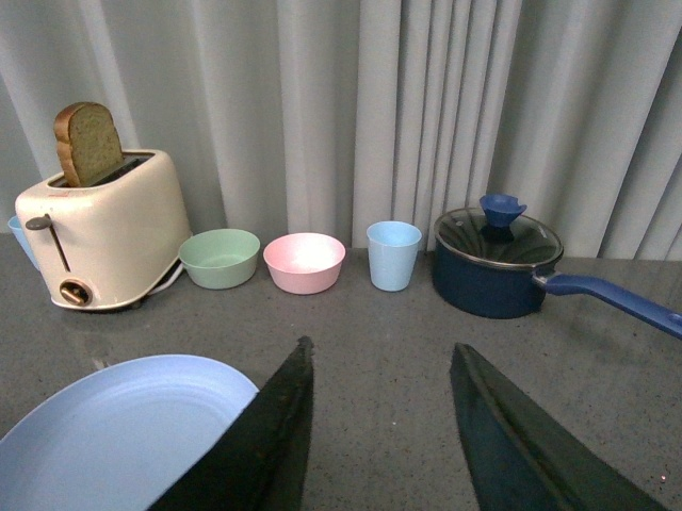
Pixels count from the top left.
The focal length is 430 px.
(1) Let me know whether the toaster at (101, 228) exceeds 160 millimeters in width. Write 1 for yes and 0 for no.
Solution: 1
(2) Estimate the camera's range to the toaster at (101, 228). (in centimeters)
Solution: about 49.8 centimeters
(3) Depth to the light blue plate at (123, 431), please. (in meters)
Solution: about 0.385 meters
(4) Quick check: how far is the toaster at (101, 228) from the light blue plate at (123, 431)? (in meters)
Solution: about 0.241 meters
